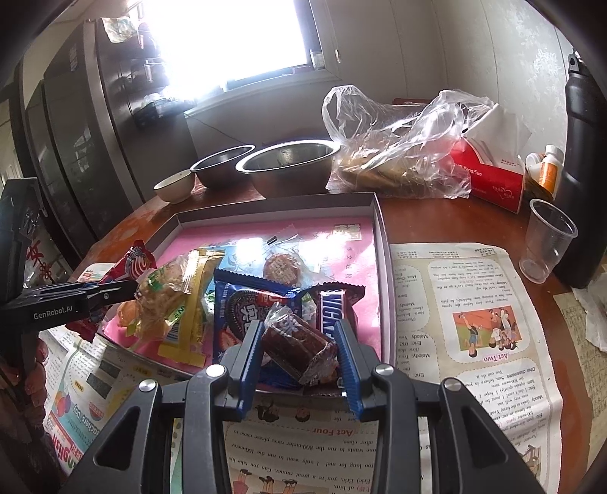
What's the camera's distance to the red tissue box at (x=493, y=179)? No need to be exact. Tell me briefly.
Along the camera's viewing axis, the red tissue box at (x=493, y=179) is 0.25m out.
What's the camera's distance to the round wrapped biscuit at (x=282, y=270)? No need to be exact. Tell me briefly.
Along the camera's viewing axis, the round wrapped biscuit at (x=282, y=270) is 0.18m out.
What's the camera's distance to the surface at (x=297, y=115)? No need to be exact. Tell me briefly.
Along the camera's viewing axis, the surface at (x=297, y=115) is 1.08m out.
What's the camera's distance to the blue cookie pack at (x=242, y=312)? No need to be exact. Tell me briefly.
Along the camera's viewing axis, the blue cookie pack at (x=242, y=312) is 0.15m out.
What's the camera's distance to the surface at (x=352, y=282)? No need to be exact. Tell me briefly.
Along the camera's viewing axis, the surface at (x=352, y=282) is 0.20m out.
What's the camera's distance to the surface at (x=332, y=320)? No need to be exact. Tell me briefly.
Along the camera's viewing axis, the surface at (x=332, y=320) is 0.14m out.
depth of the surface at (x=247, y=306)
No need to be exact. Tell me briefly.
The estimated depth of the surface at (x=247, y=306) from the camera is 0.15m.
